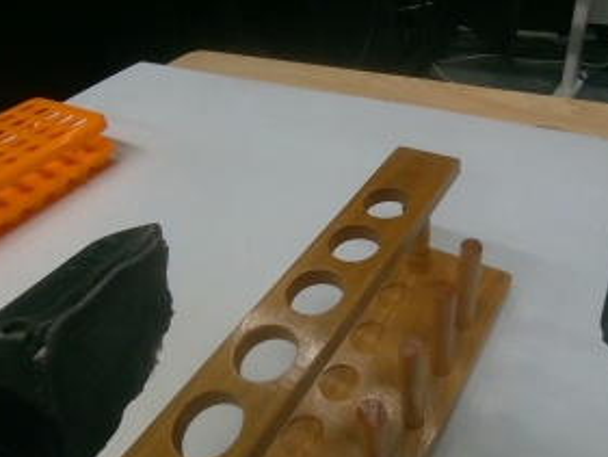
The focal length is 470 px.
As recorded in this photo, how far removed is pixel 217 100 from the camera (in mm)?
538

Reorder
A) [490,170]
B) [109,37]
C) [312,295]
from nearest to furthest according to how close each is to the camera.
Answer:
[312,295] < [490,170] < [109,37]

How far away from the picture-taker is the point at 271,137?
17.80 inches

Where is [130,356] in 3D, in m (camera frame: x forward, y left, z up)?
(0.076, 0.027, -0.020)

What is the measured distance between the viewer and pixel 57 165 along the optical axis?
43.4 cm

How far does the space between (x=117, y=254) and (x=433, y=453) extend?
18.7 cm

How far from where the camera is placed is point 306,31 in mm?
1627

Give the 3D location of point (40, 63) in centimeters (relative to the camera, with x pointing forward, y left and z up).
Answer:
(109.8, 59.7, 37.5)

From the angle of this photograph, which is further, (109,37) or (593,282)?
(109,37)

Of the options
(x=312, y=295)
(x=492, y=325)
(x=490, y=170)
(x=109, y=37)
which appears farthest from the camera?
(x=109, y=37)

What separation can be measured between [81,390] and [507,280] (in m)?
0.24

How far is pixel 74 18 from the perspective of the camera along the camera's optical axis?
3.749 ft

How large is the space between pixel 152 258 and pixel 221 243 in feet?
0.89

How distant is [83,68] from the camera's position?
1202 millimetres

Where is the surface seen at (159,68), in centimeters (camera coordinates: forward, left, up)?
(65.1, 19.6, 21.9)

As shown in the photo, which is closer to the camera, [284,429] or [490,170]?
[284,429]

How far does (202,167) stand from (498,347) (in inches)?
11.68

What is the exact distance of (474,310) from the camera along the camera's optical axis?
0.23 metres

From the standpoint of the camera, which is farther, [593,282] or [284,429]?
[593,282]

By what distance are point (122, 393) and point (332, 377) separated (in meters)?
0.17

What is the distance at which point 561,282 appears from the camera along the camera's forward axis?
26.4cm

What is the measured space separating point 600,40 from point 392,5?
3.110ft

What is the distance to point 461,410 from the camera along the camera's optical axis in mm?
221
